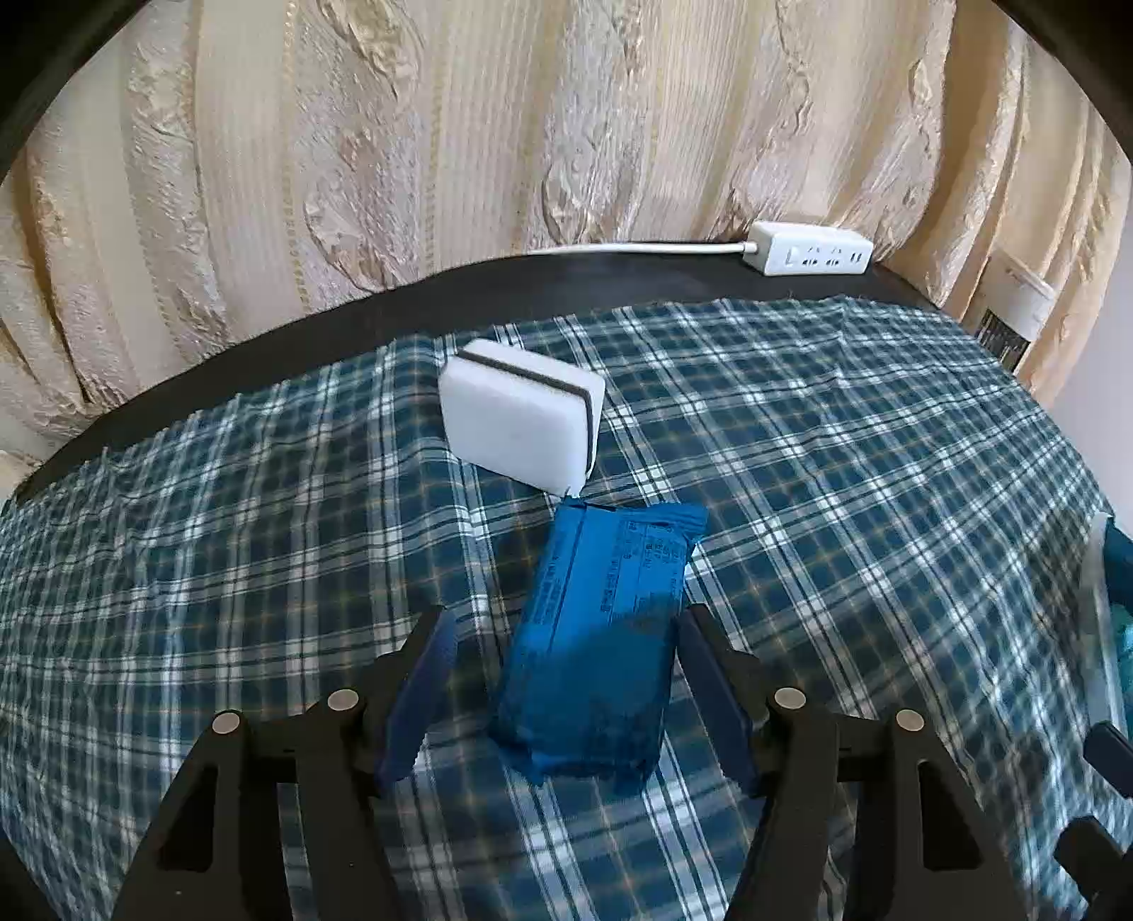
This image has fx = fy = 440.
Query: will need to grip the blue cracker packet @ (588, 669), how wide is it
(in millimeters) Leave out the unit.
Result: 43
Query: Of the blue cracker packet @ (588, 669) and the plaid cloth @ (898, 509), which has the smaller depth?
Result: blue cracker packet
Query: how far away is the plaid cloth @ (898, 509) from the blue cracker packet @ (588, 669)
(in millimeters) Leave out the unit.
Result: 174
